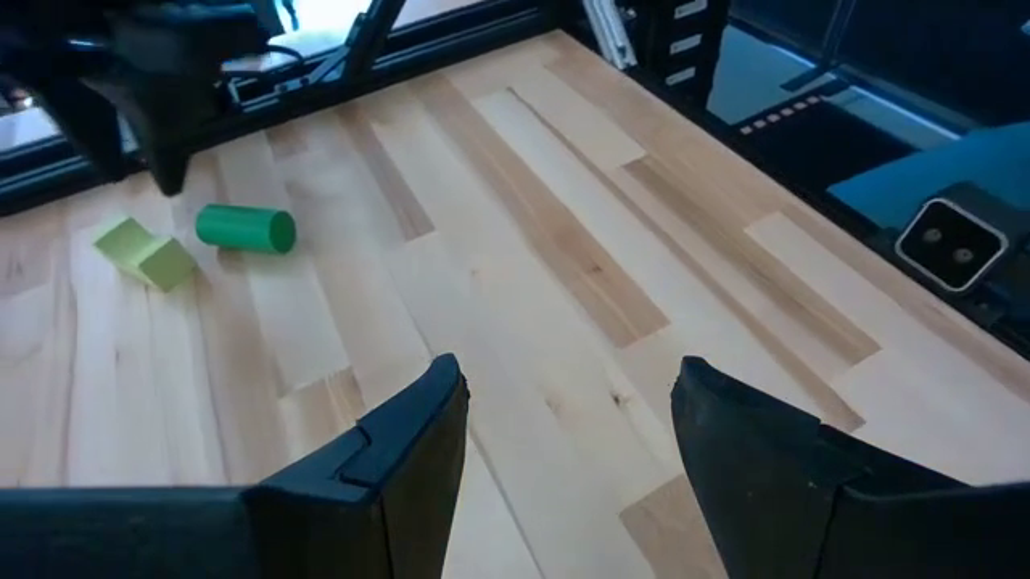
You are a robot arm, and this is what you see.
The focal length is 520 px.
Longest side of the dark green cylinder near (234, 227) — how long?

approx. 6.6 centimetres

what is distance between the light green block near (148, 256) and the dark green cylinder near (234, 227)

approx. 5.5 centimetres

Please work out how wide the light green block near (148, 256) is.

approx. 2.9 centimetres

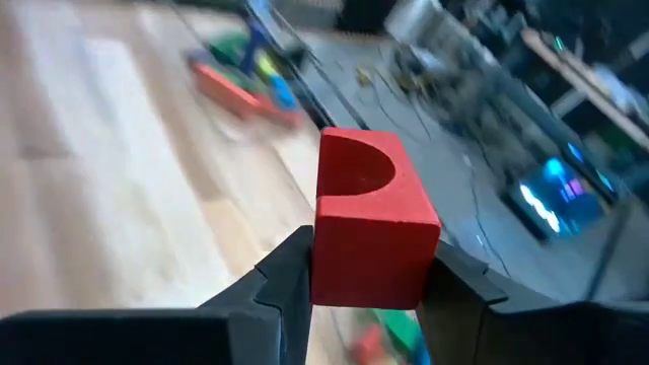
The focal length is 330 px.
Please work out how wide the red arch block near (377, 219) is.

approx. 2.9 centimetres

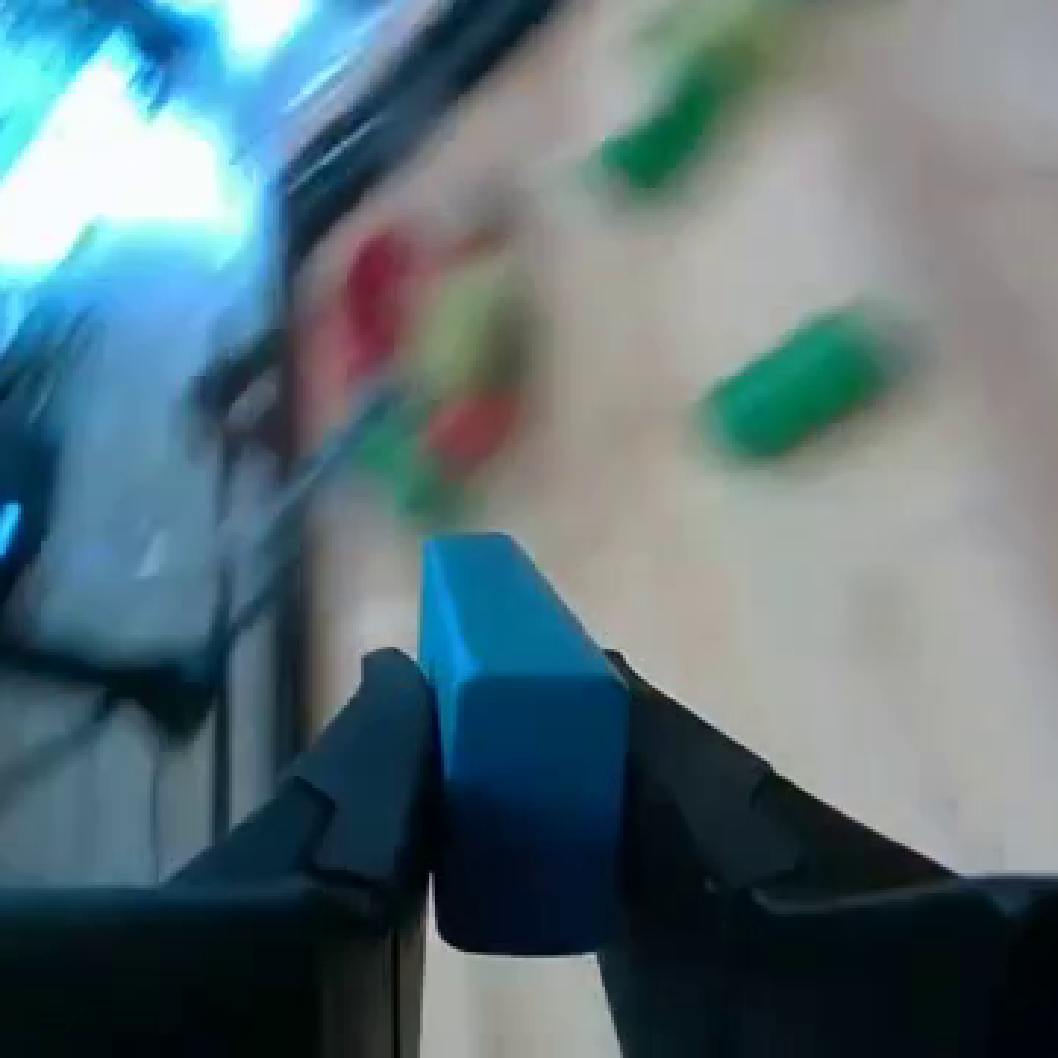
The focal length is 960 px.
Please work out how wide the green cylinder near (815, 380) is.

approx. 3.0 centimetres

